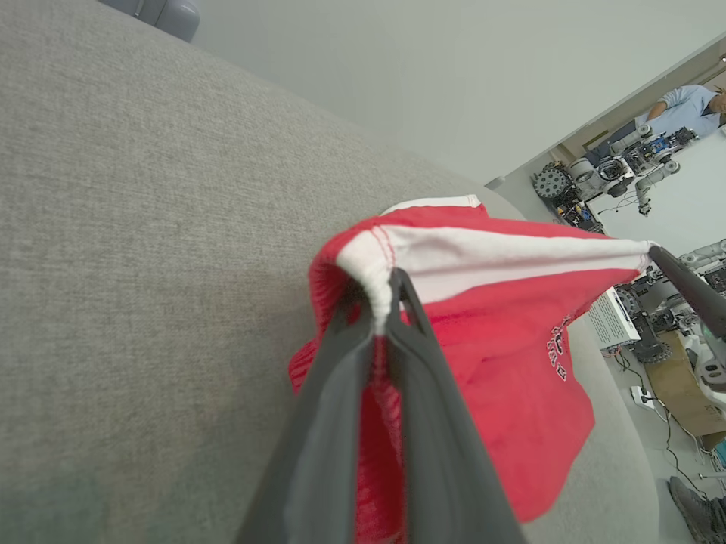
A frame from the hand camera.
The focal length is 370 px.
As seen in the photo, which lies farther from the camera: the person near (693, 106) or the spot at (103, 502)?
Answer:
The person near (693, 106).
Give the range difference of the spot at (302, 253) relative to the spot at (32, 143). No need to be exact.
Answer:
6 centimetres.
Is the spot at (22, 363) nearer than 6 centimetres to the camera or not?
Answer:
No.
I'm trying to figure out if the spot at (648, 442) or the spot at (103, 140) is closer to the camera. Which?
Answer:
The spot at (103, 140).
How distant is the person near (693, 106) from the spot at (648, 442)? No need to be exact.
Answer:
236 centimetres.
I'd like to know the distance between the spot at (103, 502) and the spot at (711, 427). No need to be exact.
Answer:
347 centimetres.
